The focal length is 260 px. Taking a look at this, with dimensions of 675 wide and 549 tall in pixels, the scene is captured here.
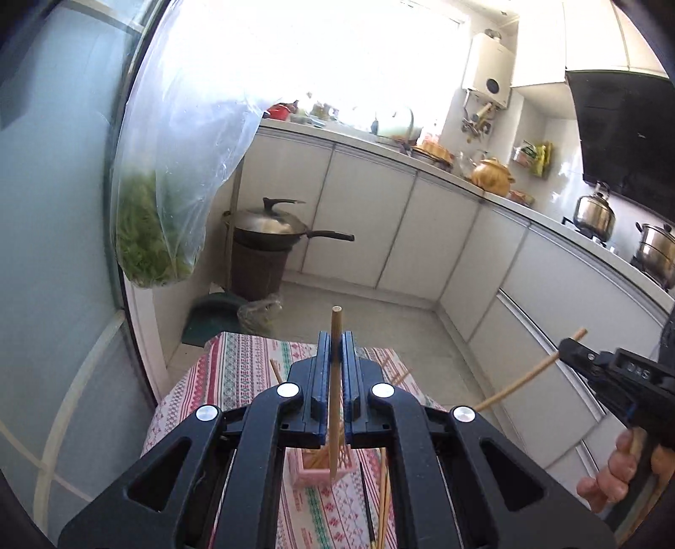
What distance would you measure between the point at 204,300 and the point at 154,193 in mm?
845

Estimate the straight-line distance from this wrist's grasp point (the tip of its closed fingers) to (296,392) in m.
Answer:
0.054

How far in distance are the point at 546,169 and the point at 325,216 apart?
1.476 m

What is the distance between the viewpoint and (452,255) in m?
1.310

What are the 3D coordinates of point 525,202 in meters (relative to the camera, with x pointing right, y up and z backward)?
(1.172, 0.464, -1.269)

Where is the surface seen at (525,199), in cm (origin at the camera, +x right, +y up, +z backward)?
(117.3, 47.8, -126.8)

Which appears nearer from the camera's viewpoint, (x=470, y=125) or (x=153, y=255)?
(x=153, y=255)

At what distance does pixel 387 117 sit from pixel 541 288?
3.821ft

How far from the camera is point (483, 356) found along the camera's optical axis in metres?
0.982

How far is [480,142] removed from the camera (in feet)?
4.913

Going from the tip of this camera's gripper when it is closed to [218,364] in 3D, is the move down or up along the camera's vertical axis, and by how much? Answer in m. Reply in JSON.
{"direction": "down", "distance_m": 0.149}

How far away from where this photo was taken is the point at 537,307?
0.745 meters

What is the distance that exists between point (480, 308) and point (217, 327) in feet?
3.666

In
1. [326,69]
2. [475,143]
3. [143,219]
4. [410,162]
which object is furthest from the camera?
[475,143]

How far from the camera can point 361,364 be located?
100 millimetres

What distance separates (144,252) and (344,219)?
1.054m

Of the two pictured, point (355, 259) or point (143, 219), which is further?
point (355, 259)

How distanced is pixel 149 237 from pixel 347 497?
17.28 inches

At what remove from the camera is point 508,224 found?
96.9 centimetres

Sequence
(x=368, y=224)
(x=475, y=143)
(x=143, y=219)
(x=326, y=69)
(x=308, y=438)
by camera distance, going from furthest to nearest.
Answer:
(x=475, y=143)
(x=326, y=69)
(x=368, y=224)
(x=143, y=219)
(x=308, y=438)

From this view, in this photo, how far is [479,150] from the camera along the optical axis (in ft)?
4.982

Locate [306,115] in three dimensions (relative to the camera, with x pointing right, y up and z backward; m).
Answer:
(-0.198, 1.018, -1.412)

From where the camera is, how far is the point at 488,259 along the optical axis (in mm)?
1077

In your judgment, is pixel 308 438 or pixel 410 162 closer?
pixel 308 438

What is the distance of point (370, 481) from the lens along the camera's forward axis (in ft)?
1.107

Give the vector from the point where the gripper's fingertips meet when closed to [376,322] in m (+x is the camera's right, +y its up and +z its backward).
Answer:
(0.189, -0.190, -1.124)

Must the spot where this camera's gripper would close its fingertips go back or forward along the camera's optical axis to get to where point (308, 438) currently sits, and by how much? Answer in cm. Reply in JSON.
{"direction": "back", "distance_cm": 6.4}
